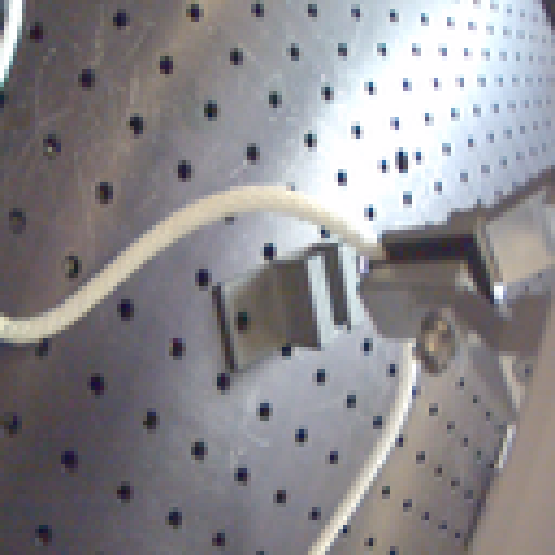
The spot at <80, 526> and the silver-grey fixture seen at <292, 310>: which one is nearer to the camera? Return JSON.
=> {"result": "spot at <80, 526>"}
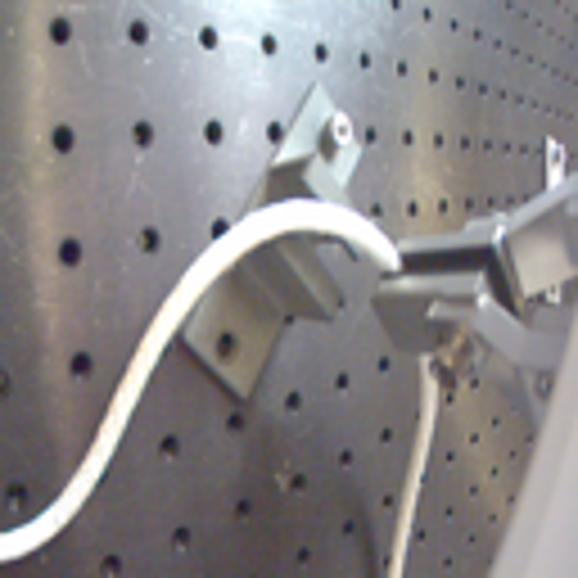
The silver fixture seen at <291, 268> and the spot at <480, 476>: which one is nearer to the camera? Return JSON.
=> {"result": "silver fixture seen at <291, 268>"}
